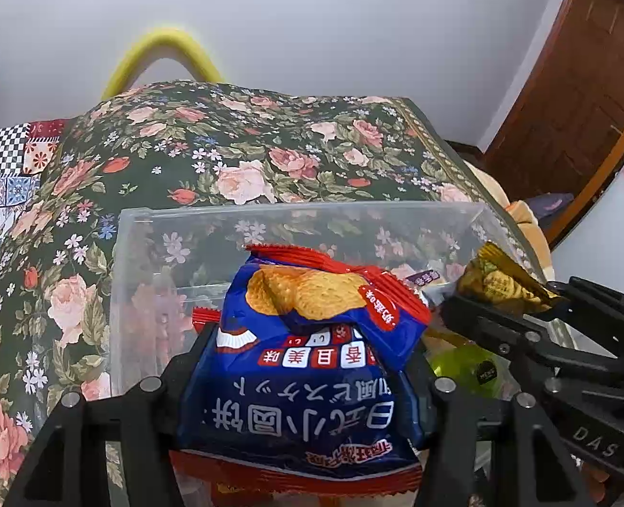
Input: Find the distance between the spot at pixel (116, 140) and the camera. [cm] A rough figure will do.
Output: About 27 cm
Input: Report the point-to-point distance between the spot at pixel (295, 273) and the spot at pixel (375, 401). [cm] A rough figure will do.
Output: About 5 cm
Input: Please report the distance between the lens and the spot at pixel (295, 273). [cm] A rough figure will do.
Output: About 10 cm
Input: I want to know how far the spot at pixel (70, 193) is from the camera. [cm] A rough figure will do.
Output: About 21 cm
